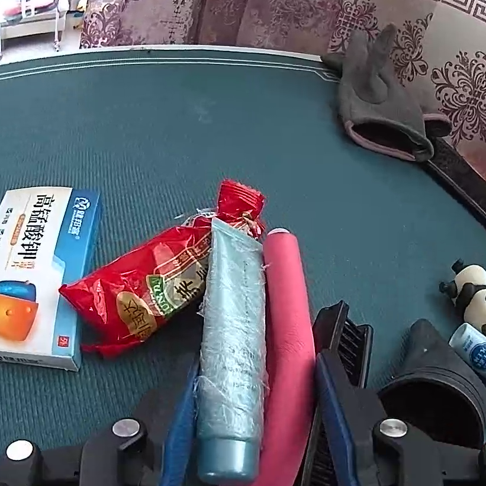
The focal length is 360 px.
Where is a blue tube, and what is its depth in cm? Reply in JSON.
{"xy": [229, 389], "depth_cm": 10.4}
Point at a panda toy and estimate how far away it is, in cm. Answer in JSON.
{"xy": [483, 306], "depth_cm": 18.3}
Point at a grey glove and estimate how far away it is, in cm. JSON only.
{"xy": [380, 116], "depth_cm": 29.2}
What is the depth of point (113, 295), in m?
0.13
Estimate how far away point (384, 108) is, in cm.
30.8
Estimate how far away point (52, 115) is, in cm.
22.1
